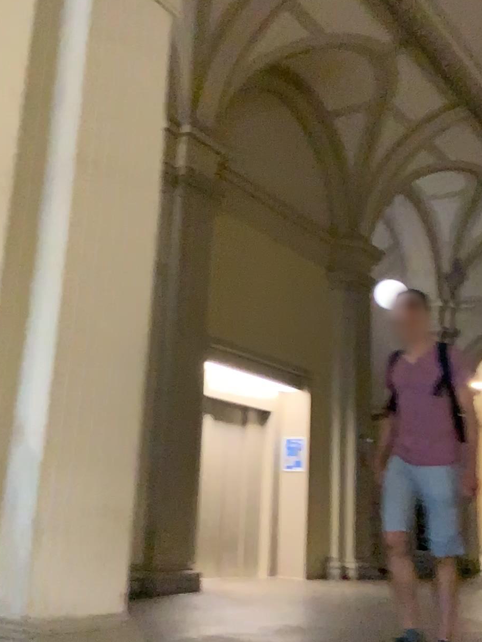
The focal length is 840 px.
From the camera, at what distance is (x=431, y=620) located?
4.12 metres

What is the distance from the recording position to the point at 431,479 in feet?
13.6

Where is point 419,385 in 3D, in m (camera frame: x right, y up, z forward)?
(0.92, -0.33, 4.31)

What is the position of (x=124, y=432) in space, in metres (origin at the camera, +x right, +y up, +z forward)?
(-0.48, -0.46, 3.55)

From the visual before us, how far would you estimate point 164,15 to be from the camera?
4172mm

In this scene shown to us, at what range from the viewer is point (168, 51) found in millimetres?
4222

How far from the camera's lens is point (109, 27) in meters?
3.80

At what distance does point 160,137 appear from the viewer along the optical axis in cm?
405

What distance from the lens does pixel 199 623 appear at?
16.4ft

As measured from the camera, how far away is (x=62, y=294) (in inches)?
137

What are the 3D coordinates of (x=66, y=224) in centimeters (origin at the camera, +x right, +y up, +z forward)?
(-73, 41, 353)

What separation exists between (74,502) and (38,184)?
1.32 metres

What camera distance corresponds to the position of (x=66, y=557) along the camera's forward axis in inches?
131
